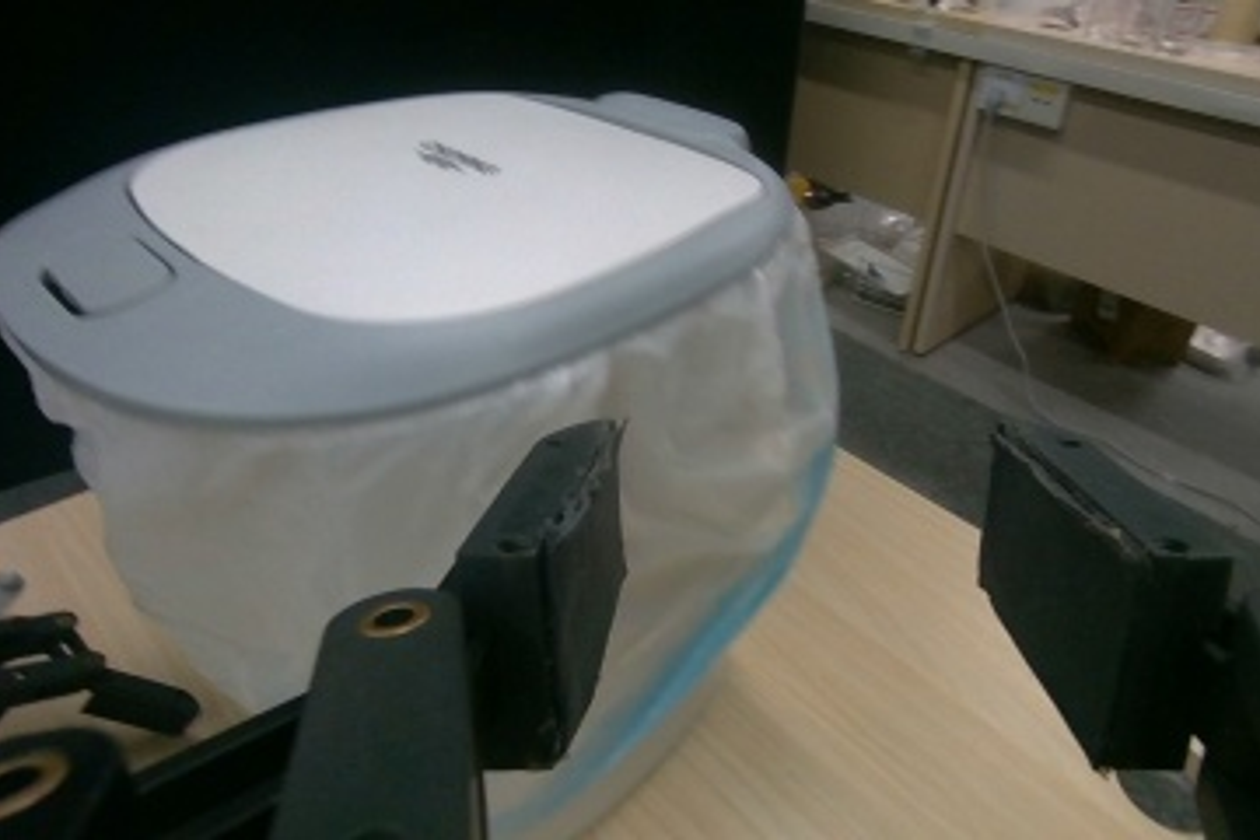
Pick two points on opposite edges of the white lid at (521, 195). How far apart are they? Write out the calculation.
True span ≈ 15.6 cm
Endpoints: (178, 244), (732, 165)
Apparent span = √((732 − 178)² + (244 − 165)²) = 560 px
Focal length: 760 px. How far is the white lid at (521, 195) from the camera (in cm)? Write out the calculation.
Distance from the camera = focal length × true span / apparent span = 760 × 15.6 / 560 = 21.2 cm
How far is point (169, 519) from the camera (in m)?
0.173
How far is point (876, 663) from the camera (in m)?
0.398
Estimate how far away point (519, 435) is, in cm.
17.4
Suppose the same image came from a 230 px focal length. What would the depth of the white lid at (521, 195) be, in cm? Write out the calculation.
Distance from the camera = focal length × true span / apparent span = 230 × 15.6 / 560 = 6.4 cm
